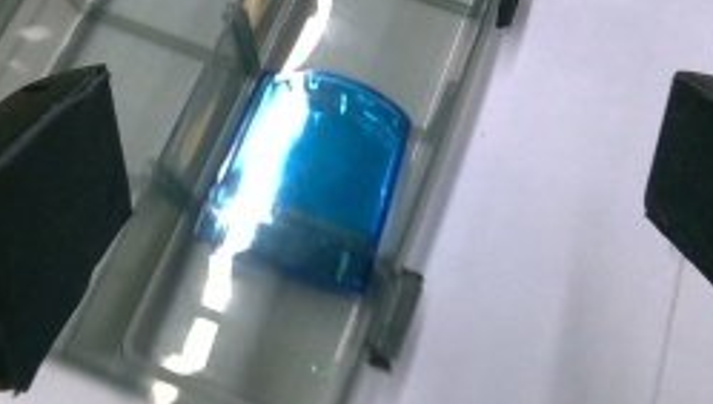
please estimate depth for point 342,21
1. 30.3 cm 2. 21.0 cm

2

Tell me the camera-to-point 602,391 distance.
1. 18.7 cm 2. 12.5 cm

1

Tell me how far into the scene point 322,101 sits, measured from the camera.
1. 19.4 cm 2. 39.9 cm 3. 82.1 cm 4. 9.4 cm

1

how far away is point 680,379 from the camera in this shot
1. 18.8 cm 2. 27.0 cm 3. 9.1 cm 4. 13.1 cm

1

